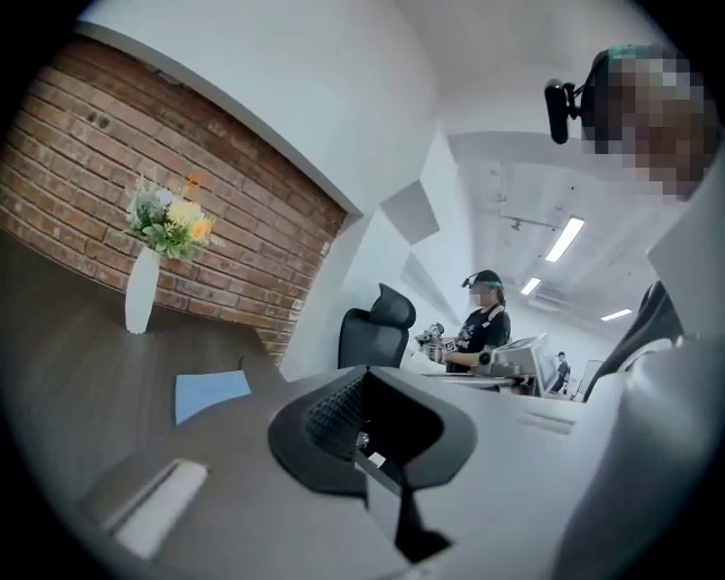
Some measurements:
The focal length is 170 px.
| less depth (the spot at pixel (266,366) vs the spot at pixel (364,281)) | The spot at pixel (266,366) |
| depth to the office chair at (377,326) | 74cm |
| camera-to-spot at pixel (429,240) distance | 129cm |
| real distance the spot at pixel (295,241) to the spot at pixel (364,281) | 36cm |
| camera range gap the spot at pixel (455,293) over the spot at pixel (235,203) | 201cm |
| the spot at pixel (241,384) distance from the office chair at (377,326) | 55cm |
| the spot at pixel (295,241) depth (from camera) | 70cm |
